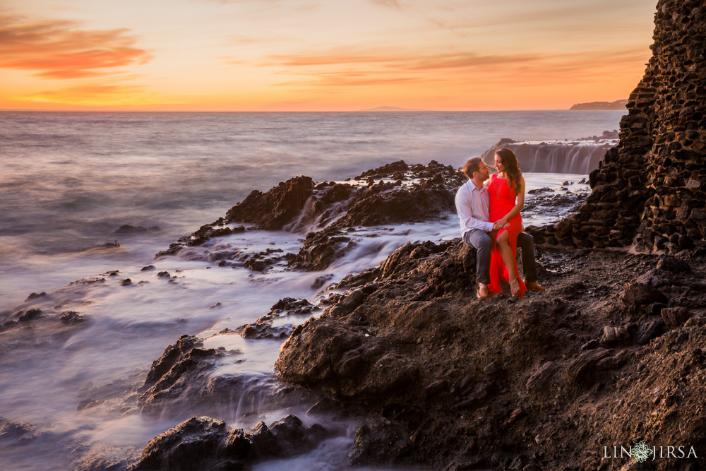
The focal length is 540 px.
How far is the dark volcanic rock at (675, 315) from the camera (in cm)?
529.3
